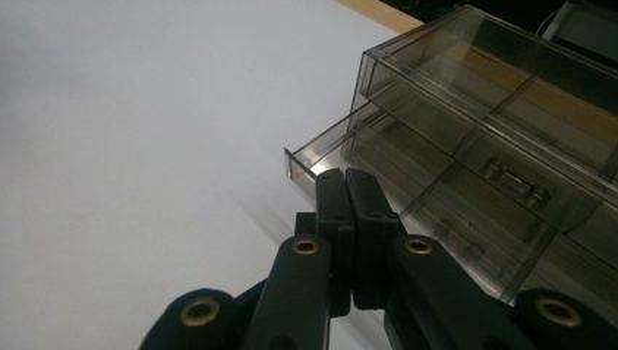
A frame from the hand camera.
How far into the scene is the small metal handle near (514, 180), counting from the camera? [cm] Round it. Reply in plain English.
The distance from the camera to the small metal handle near (514, 180) is 17 centimeters.
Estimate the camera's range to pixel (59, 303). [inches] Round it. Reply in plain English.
In this image, the depth of pixel (59, 303) is roughly 8 inches.
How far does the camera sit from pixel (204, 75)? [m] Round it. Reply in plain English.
The camera sees pixel (204, 75) at a depth of 0.34 meters.
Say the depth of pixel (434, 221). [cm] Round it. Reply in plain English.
The distance between the lens and pixel (434, 221) is 23 centimeters.
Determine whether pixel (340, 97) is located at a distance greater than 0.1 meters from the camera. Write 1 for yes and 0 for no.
1
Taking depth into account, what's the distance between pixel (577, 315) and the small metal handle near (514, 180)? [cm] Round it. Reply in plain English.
The 3D distance between pixel (577, 315) and the small metal handle near (514, 180) comes to 13 centimeters.
